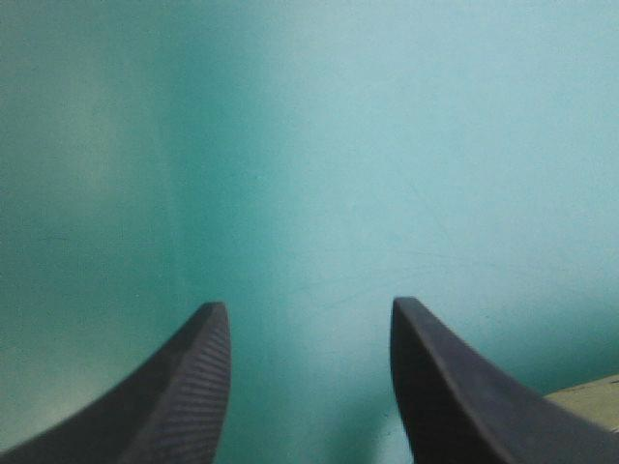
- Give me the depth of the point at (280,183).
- 419mm
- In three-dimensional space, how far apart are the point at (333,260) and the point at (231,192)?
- 106mm
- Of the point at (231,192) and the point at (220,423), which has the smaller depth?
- The point at (220,423)
